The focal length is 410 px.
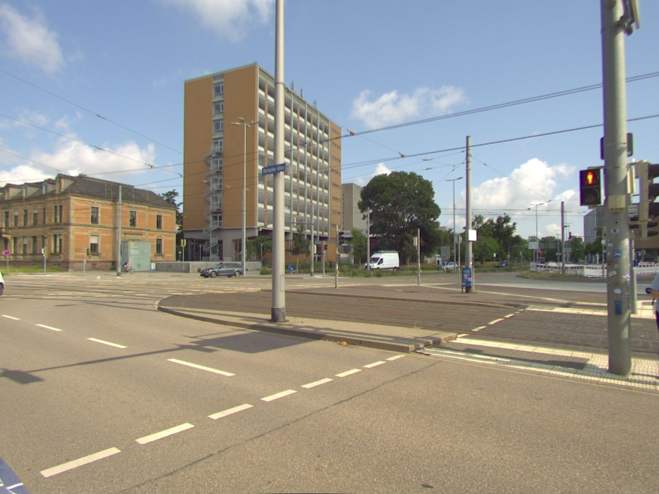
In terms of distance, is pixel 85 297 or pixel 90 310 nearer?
pixel 90 310

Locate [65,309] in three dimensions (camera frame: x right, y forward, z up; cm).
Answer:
(-870, 1308, -200)

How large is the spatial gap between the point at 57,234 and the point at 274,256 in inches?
1415

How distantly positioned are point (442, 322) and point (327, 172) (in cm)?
527

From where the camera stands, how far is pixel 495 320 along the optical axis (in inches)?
467

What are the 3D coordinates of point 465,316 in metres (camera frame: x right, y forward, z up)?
(4.08, 12.60, -2.03)

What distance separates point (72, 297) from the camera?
1788 cm

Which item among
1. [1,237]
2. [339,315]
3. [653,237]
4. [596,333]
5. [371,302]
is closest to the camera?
[596,333]

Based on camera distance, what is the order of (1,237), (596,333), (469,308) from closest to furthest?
(596,333), (469,308), (1,237)

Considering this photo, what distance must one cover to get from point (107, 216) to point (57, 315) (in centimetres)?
5454

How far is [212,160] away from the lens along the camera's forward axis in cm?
7777

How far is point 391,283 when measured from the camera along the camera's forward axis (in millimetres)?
29307

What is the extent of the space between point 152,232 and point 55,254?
14.7 m

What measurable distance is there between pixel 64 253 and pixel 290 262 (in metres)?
33.6

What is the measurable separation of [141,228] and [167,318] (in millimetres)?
59159

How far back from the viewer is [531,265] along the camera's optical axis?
70.5 metres

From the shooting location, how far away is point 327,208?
9302mm

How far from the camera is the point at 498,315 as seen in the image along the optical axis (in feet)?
42.4

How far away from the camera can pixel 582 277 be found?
37.6 metres

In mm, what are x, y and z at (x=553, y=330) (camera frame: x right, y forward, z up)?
(5437, 10337, -1974)

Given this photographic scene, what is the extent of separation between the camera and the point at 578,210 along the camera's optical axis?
133ft

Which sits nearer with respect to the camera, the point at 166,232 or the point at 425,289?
the point at 425,289

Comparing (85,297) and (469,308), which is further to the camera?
(85,297)
